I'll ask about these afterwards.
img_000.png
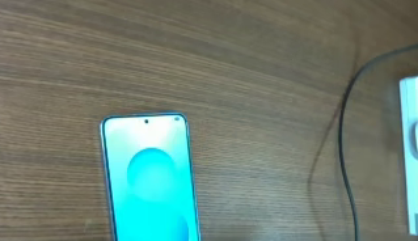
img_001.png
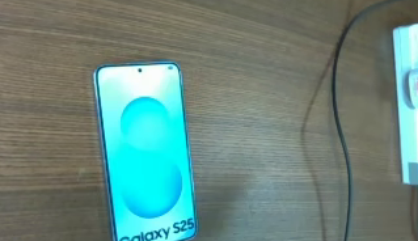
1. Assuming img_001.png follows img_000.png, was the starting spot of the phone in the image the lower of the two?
yes
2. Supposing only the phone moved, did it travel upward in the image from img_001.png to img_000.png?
no
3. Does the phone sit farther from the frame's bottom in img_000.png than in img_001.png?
no
